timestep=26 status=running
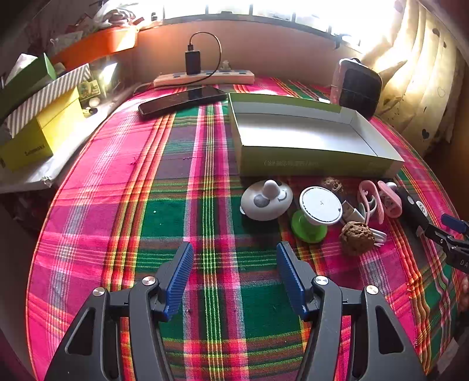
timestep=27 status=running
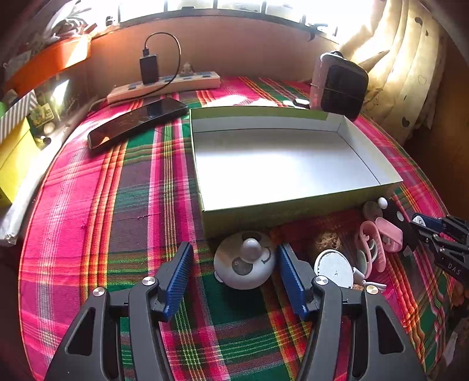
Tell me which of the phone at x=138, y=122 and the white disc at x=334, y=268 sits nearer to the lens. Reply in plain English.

That's the white disc.

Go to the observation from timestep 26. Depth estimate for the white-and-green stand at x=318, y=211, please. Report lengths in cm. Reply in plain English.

It's roughly 11.3 centimetres from the lens.

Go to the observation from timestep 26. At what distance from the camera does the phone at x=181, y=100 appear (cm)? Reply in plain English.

Close to 27.4 centimetres.

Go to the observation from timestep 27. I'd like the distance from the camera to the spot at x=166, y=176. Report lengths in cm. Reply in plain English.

Close to 17.0 centimetres.

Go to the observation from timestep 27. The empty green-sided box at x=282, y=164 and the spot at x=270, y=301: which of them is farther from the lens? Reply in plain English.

It would be the empty green-sided box at x=282, y=164.

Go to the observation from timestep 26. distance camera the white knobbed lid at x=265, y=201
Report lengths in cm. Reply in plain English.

Maybe 13.2 centimetres.

